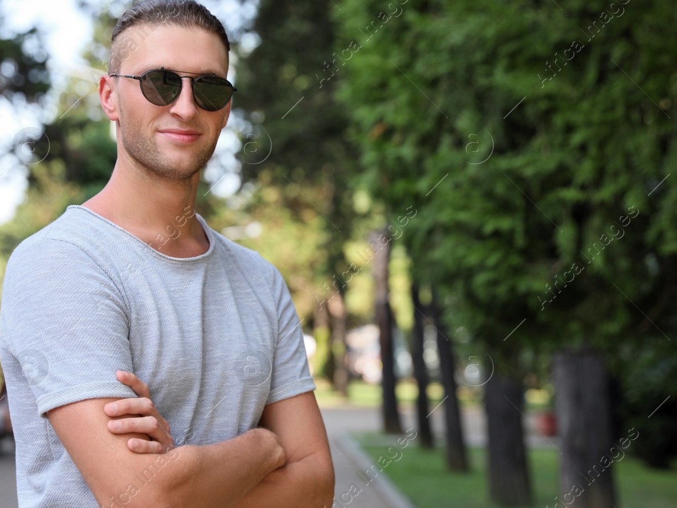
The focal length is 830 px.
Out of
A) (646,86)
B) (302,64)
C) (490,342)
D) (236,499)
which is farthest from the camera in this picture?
(302,64)

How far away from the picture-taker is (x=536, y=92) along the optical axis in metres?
5.05

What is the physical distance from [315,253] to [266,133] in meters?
19.9

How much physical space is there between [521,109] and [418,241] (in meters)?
1.30

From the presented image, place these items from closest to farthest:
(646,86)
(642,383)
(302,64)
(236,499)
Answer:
(236,499) → (646,86) → (302,64) → (642,383)

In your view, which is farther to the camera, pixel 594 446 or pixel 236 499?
pixel 594 446

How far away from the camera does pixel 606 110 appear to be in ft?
16.1

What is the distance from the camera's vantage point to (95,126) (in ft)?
56.9

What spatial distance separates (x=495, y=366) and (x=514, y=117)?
197 cm

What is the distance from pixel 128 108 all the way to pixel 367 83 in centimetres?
450

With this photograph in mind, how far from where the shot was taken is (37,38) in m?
13.0

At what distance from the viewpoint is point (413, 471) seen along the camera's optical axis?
15.6m

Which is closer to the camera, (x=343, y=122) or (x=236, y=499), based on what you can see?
(x=236, y=499)

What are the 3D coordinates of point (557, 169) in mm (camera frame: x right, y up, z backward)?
(1381, 531, -5176)

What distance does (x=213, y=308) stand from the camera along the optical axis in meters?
2.04

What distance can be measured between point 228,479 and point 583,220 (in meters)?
3.98

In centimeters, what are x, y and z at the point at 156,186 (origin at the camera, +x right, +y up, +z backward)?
(-45, 17, -205)

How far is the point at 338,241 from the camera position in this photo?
15.1 metres

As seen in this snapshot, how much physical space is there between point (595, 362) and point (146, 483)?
730cm

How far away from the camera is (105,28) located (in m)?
12.2

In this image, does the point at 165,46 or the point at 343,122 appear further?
the point at 343,122

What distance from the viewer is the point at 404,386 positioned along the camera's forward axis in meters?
54.6

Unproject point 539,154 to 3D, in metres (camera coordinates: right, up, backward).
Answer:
(1.25, 0.62, -5.11)
